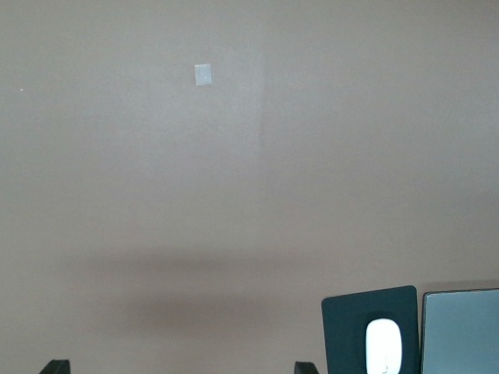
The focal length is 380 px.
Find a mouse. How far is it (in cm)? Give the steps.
Position in the image: (384, 349)
Opposite edges: (365, 349), (401, 349)
Span in the image = 401 - 365 = 36 px
Real span ≈ 6.1 cm
Distance = focal length × real span / span in the image = 380 × 6.1 / 36 = 64.4 cm
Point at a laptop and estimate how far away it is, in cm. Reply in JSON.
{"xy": [474, 345], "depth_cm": 64.5}
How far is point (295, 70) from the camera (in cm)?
57.4
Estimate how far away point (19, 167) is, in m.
0.599
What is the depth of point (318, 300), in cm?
63.6
